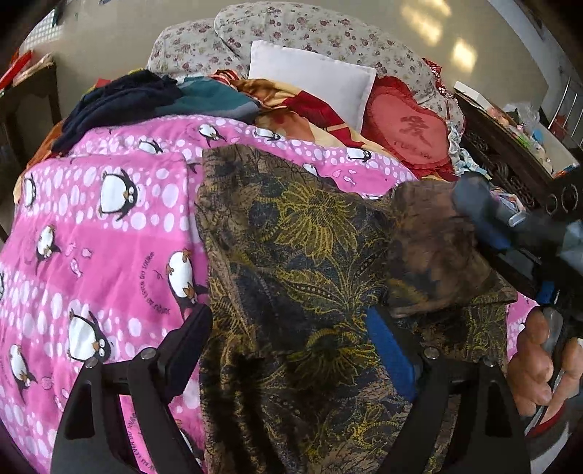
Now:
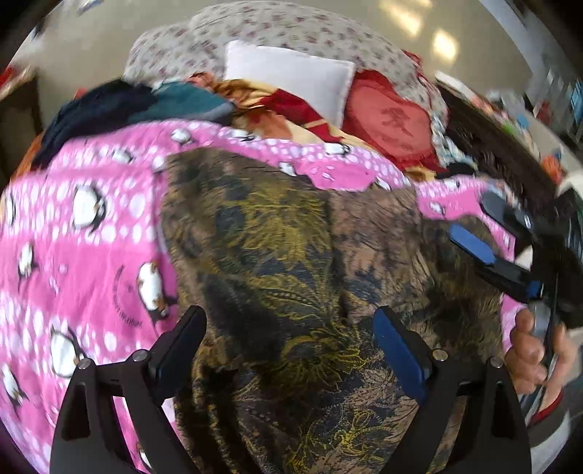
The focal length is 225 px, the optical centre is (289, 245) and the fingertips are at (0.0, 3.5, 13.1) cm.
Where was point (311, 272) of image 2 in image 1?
[336, 269]
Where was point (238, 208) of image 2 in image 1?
[272, 204]
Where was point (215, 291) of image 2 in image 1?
[247, 282]
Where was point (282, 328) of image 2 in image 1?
[308, 320]
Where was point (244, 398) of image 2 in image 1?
[269, 385]
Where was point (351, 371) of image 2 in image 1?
[366, 366]
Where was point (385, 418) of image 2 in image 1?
[395, 414]
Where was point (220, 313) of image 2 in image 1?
[251, 303]
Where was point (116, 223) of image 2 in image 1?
[146, 211]
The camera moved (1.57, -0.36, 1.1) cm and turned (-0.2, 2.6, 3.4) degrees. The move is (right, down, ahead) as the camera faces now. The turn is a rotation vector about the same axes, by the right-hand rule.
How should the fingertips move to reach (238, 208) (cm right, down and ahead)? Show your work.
Match in image 1: (272, 204)
Lens distortion: too large to triangulate
Estimated depth ≈ 17.4 cm
Right of the camera ≈ -4.1 cm
Down from the camera ≈ -2.9 cm
Offset = (right, down, depth) − fingertips = (-4.1, -2.9, 17.4) − (0.0, 3.5, 13.1) = (-4.1, -6.4, 4.3) cm
Would the fingertips close on that exact spot? no
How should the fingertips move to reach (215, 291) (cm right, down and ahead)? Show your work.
Match in image 1: (247, 282)
Lens distortion: too large to triangulate
Estimated depth ≈ 14.8 cm
Right of the camera ≈ -5.2 cm
Down from the camera ≈ 3.2 cm
Offset = (right, down, depth) − fingertips = (-5.2, 3.2, 14.8) − (0.0, 3.5, 13.1) = (-5.2, -0.3, 1.7) cm
Would the fingertips close on that exact spot? no
